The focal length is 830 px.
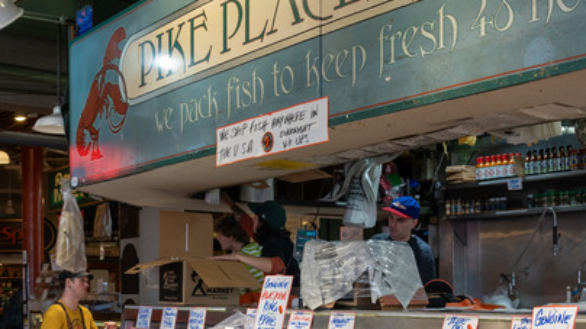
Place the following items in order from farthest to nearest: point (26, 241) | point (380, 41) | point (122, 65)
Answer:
point (26, 241)
point (122, 65)
point (380, 41)

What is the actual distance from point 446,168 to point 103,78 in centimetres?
507

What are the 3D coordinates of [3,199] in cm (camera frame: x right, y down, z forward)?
(-792, 100, 2422)

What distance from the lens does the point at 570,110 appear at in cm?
321

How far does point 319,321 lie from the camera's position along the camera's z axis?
12.1 feet

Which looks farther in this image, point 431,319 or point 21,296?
point 21,296

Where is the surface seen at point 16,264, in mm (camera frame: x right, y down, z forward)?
(-7642, 2825, 24305)

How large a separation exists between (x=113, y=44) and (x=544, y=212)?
5.18m

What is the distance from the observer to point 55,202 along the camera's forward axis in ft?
51.3

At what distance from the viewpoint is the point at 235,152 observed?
433 cm

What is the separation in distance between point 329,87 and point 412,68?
558 mm

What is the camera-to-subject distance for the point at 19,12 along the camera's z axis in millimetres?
4321

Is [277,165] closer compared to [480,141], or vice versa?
[277,165]

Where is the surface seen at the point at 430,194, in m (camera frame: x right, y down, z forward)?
(1.70, 0.37, 10.24)

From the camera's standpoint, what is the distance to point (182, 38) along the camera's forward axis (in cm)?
518

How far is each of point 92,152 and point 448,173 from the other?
5.00m

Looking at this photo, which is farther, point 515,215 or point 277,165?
point 515,215

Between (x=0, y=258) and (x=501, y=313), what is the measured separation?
22484mm

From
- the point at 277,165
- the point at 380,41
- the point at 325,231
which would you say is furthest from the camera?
the point at 325,231

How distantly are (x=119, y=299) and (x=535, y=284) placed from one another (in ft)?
16.9

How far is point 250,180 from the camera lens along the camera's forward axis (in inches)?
215

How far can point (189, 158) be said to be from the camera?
16.1 ft

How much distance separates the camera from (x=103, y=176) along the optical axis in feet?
19.5
